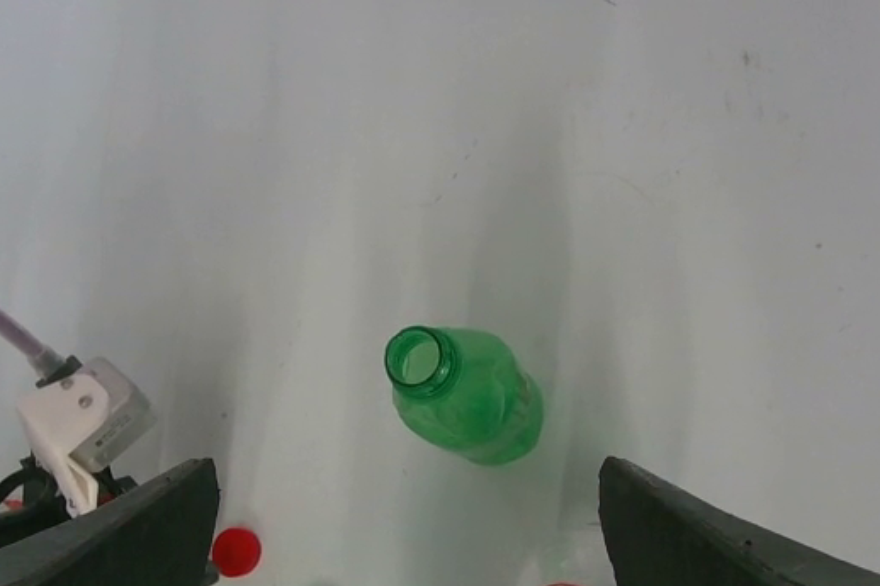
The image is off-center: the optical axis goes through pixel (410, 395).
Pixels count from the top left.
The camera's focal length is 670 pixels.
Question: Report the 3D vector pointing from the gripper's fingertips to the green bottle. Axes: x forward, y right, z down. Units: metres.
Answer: 0.131, 0.024, -0.017

